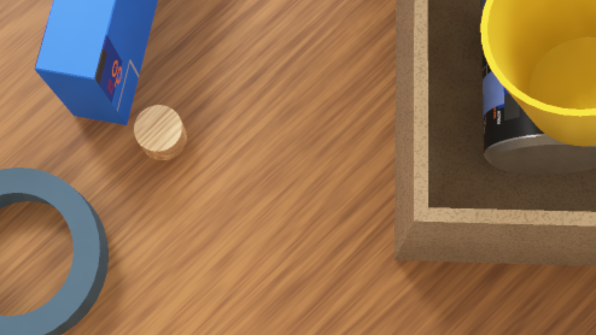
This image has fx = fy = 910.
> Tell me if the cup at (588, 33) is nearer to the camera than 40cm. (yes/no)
no
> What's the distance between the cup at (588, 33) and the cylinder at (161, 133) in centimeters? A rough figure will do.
25cm
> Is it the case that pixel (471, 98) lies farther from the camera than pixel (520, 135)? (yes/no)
yes
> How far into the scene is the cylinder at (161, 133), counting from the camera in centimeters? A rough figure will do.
56cm
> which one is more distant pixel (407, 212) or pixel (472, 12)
pixel (472, 12)
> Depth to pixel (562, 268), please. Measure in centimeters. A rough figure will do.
56cm
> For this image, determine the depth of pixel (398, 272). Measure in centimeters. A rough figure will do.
56cm
